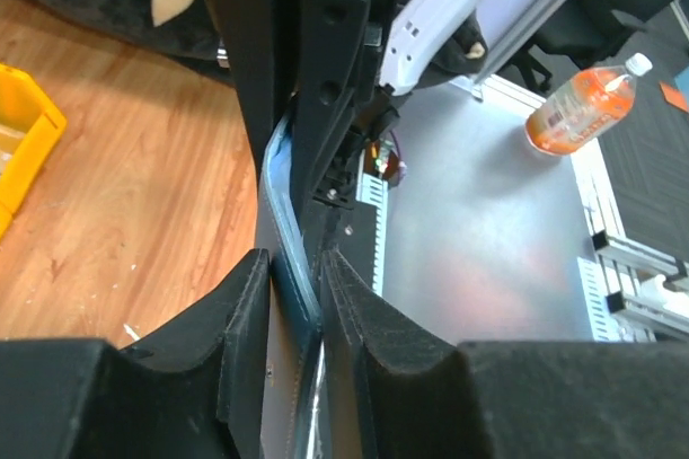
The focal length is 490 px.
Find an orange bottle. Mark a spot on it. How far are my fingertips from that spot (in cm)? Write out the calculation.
Where the fingertips would meet: at (291, 254), depth ≈ 14.9 cm
Orange bottle: at (592, 100), depth ≈ 75.7 cm
Ahead = object depth - fingertip depth = 75.7 - 14.9 = 60.8 cm
Right of the fingertips ≈ 46.9 cm
Down from the fingertips ≈ -16.4 cm
Straight-line distance = sqrt(ahead^2 + right^2 + down^2) = sqrt(60.8^2 + 46.9^2 + (-16.4)^2) = 78.5 cm
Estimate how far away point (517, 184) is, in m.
0.789
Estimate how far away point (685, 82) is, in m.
3.431
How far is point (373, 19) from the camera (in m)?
0.199
